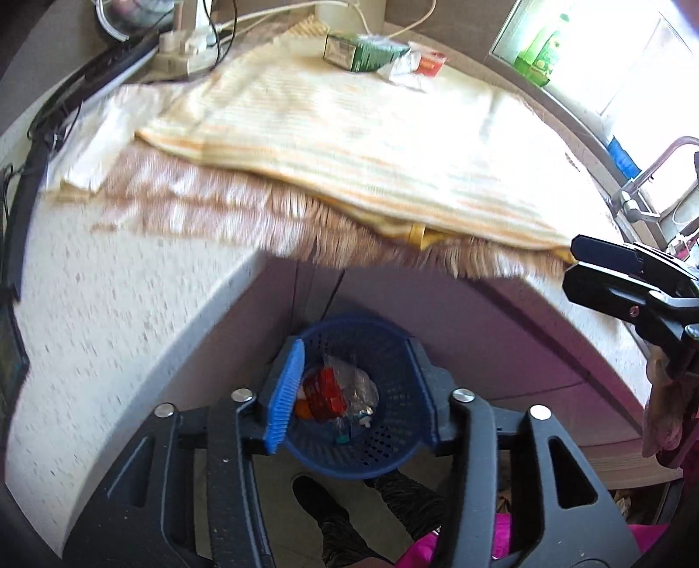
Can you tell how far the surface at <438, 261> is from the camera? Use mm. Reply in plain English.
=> The camera sees the surface at <438, 261> at a depth of 204 millimeters.
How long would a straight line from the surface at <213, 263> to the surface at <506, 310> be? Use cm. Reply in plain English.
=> A straight line from the surface at <213, 263> to the surface at <506, 310> would be 28.2 centimeters long.
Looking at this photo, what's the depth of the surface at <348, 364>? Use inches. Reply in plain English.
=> The range from the camera to the surface at <348, 364> is 22.6 inches.
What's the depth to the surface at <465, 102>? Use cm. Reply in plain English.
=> The distance from the camera to the surface at <465, 102> is 32.0 centimeters.
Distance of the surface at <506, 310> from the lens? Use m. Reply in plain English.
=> From the lens, the surface at <506, 310> is about 0.261 meters away.
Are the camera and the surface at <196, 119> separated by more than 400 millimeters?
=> no
